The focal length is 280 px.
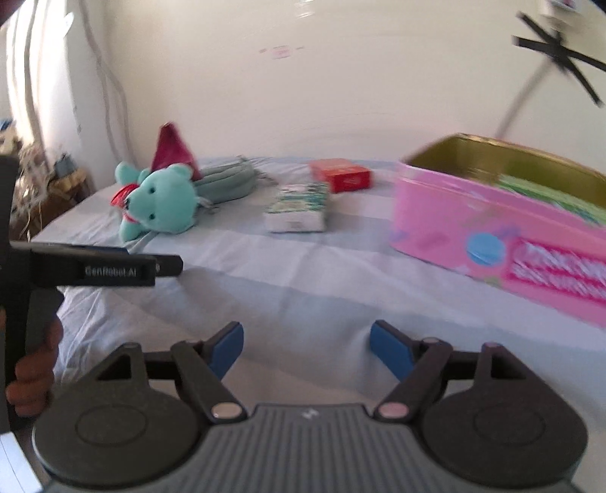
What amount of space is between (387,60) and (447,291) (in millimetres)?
391

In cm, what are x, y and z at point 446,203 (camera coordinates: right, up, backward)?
(9.2, 4.2, -17.3)

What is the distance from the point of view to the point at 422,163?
238mm

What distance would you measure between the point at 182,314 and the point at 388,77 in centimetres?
44.5

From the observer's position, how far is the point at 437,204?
178 millimetres

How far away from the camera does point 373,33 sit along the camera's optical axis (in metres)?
0.333

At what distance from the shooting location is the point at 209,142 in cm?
57.0

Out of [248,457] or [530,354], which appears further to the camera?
[530,354]

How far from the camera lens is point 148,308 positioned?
0.192m

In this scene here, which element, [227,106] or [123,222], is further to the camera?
[227,106]

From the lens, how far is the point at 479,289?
0.175m

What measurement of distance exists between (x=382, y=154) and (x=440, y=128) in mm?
115

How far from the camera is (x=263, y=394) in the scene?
0.134 meters

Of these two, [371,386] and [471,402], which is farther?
[371,386]

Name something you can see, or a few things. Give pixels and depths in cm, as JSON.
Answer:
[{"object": "box", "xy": [341, 175], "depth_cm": 32.4}, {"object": "tin", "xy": [492, 230], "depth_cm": 15.8}, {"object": "bear", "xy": [159, 206], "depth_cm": 26.3}, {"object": "bed", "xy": [303, 272], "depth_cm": 21.3}, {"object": "packet", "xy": [297, 208], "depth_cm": 25.3}]

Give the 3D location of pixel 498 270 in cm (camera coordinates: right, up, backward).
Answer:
(13.2, -0.3, -16.7)

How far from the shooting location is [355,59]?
37.2 centimetres

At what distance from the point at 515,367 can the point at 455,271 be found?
0.137 meters
